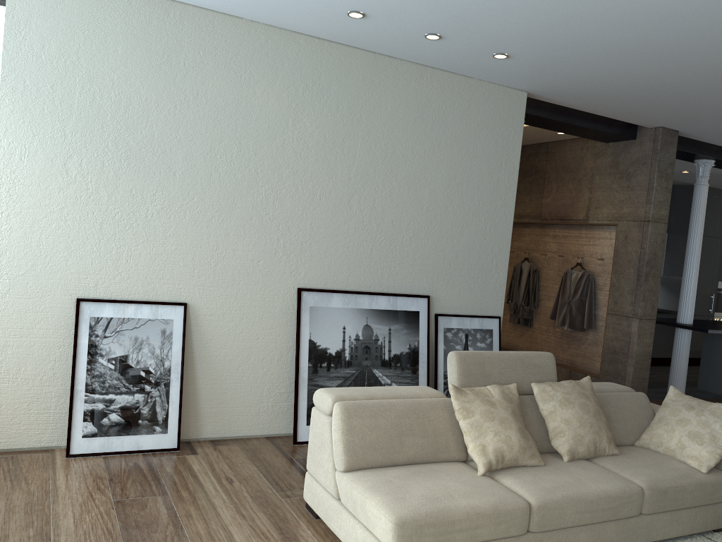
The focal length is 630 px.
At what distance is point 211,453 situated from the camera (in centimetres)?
425

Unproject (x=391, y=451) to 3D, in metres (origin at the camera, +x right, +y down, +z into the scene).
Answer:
(0.16, 0.93, 3.23)

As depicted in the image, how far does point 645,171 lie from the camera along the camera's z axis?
21.3 ft

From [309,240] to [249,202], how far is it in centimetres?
54

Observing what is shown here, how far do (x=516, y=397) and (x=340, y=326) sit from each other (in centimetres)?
163

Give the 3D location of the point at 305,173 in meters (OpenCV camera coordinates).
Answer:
(-0.41, -0.73, 4.67)

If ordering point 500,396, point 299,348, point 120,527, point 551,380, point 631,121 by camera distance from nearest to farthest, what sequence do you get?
point 120,527 → point 500,396 → point 551,380 → point 299,348 → point 631,121

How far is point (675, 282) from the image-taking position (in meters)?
10.4

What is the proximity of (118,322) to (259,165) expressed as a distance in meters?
1.45

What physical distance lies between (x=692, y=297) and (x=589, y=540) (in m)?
5.20

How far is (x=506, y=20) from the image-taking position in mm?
3916

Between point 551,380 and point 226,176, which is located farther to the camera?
point 226,176

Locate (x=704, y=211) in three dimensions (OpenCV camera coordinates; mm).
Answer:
(4074, -708, 7426)

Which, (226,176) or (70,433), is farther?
(226,176)

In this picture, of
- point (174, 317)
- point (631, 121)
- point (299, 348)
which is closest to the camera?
point (174, 317)

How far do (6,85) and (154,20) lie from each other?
1.00 metres

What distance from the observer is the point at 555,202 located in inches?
300

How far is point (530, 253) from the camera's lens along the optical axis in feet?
26.5

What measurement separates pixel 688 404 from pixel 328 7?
11.2 ft

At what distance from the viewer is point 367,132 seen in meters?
4.87

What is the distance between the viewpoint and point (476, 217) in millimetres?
5415

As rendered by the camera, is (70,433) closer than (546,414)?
No

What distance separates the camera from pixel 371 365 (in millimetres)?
4932
